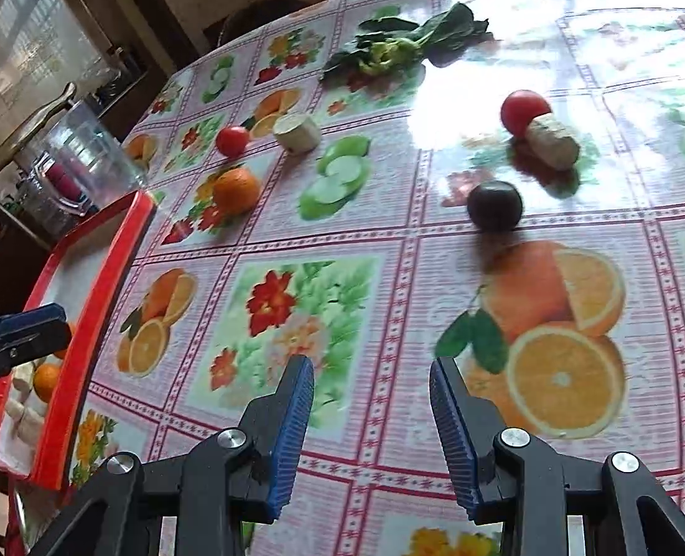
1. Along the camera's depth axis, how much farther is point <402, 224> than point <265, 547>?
Approx. 3.0 inches
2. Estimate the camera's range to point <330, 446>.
Approx. 5.9 inches
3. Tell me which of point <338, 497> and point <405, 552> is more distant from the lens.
Point <338, 497>
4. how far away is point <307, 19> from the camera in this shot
Approx. 17.1 inches
